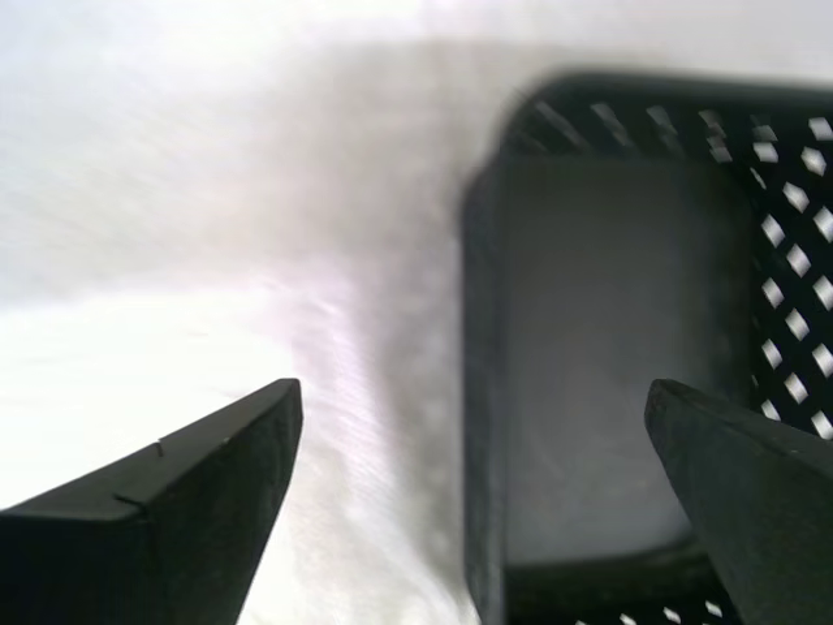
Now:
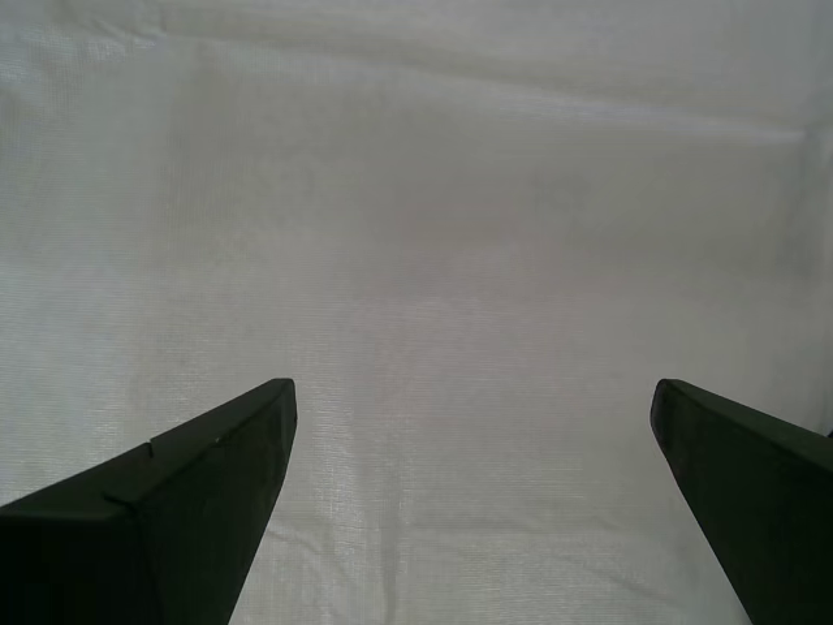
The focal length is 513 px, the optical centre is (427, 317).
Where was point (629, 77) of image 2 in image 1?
out of view
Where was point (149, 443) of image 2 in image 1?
on the gripper
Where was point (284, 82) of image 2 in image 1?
out of view
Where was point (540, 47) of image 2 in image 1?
out of view
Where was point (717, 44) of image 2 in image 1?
out of view
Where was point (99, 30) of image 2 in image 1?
out of view
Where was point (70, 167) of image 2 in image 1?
out of view
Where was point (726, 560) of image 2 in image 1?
on the gripper
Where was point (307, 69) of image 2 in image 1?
out of view
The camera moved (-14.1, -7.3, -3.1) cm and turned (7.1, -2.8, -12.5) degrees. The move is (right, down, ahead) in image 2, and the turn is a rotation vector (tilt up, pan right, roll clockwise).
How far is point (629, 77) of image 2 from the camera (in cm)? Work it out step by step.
Match in image 1: out of view, so can't triangulate
Depth: about 23.7 cm
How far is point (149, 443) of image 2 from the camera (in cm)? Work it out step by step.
Match in image 1: it moves with the camera, so can't triangulate
Depth: about 7.4 cm
